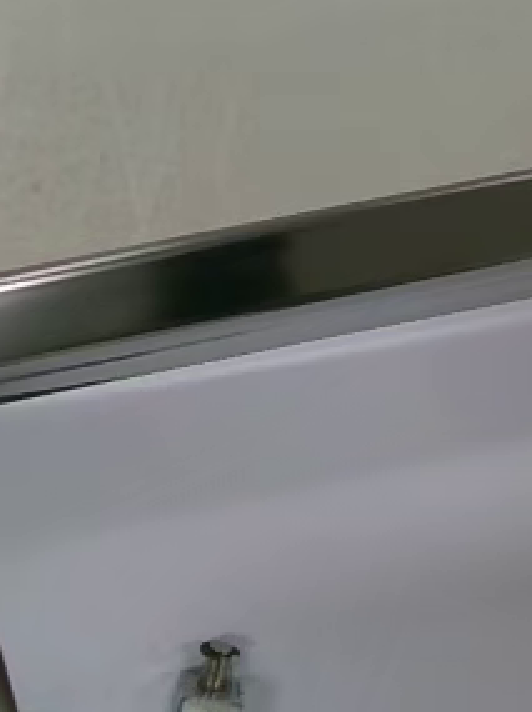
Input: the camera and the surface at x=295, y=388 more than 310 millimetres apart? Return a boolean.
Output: False
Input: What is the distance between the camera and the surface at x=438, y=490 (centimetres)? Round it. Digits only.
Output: 17
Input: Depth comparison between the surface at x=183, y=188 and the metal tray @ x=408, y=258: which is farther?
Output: surface at x=183, y=188
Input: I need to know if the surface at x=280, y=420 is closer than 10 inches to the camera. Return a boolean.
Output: True
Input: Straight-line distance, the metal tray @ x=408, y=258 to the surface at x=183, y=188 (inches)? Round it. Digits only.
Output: 2
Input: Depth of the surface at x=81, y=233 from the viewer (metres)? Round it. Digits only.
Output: 0.16
